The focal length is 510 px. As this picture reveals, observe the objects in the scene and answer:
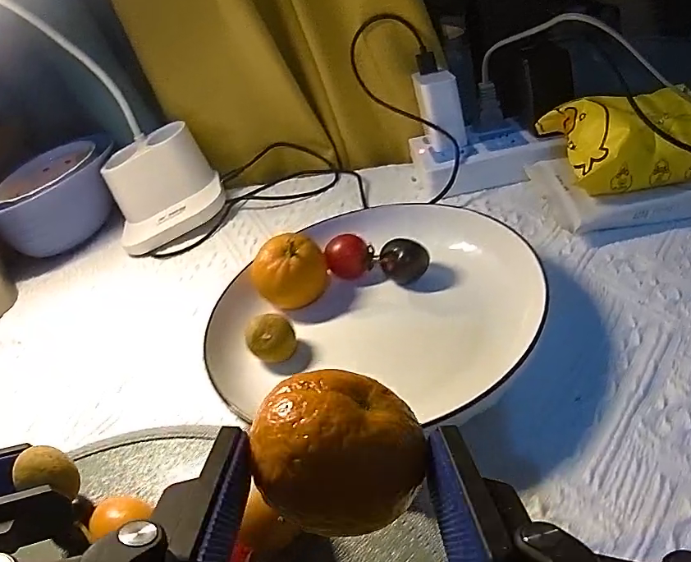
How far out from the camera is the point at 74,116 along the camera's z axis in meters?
0.491

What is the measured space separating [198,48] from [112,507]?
1.194 ft

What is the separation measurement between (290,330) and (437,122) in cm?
20.6

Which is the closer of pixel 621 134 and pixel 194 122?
pixel 621 134

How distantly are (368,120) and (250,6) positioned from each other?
142 mm

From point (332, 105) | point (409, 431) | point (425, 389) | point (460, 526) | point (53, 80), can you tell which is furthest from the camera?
point (53, 80)

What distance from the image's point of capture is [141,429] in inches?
9.97

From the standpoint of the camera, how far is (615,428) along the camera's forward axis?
0.189 meters

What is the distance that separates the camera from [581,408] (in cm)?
20.2

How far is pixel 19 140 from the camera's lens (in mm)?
497

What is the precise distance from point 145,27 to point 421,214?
0.975 feet

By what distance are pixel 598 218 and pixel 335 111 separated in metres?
0.243

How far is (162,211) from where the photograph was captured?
0.445 metres

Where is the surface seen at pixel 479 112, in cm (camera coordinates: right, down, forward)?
(11.0, -13.9, 39.1)

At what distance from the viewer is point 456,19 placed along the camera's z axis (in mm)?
413

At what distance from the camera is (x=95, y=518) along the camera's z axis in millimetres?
176

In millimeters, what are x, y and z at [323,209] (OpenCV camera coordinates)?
(-18, -58, 407)

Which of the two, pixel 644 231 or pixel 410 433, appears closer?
pixel 410 433

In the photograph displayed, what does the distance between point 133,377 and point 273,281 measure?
11.1 cm

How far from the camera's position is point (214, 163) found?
477 millimetres

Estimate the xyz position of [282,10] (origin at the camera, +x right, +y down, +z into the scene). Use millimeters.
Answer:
(-50, -221, 369)

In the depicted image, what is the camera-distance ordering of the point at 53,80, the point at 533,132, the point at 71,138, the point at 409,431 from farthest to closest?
the point at 71,138 > the point at 53,80 > the point at 533,132 > the point at 409,431

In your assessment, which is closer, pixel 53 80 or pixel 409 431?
pixel 409 431
